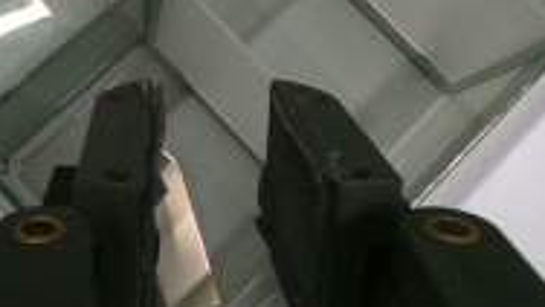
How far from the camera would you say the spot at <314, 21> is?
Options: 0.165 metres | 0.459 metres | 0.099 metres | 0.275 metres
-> 0.165 metres
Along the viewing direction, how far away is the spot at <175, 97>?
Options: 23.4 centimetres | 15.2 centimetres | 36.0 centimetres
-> 15.2 centimetres
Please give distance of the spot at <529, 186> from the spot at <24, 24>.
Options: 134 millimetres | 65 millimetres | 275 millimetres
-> 134 millimetres
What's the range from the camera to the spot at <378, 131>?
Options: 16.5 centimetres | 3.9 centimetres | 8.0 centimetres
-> 16.5 centimetres
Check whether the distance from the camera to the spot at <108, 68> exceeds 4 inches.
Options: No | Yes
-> Yes
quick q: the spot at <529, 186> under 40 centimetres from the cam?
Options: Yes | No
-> Yes
